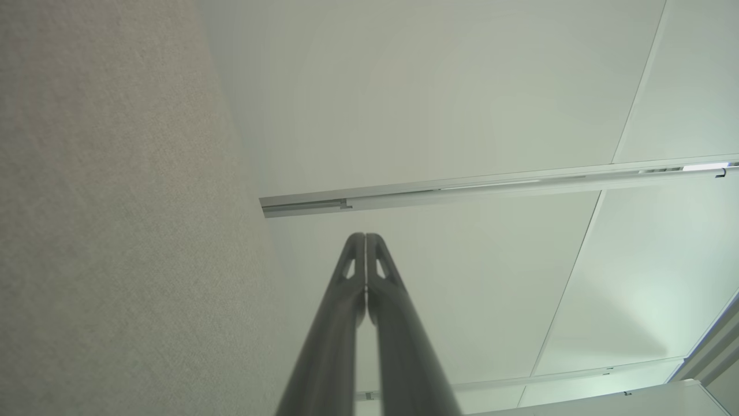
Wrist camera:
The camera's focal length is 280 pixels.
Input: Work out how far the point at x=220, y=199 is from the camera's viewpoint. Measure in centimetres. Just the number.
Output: 30.9
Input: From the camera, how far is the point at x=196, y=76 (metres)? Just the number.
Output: 0.294
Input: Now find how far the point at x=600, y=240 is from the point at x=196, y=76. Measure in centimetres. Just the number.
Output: 97.3
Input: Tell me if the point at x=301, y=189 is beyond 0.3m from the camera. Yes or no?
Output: yes
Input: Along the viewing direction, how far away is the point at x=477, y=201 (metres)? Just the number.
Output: 0.687
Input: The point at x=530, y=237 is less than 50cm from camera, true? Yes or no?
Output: no
